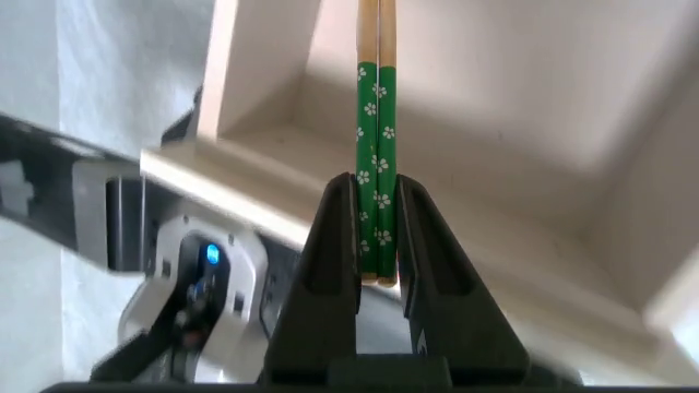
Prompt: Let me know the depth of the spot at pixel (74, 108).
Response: 1058 mm

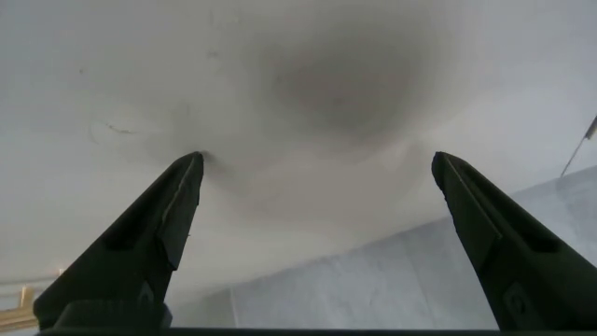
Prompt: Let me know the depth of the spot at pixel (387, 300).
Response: 661 mm

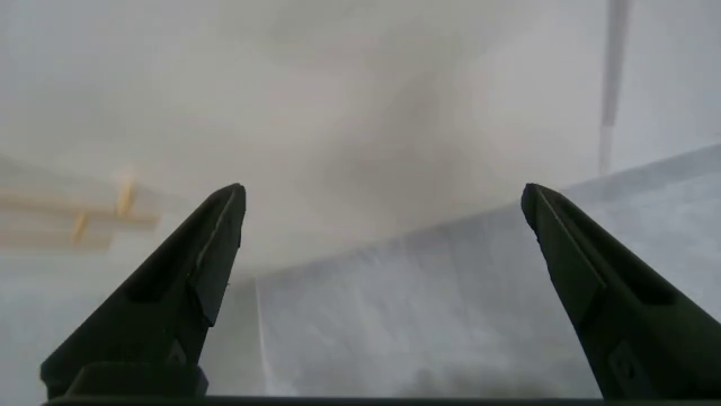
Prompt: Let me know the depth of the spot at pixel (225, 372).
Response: 845 mm

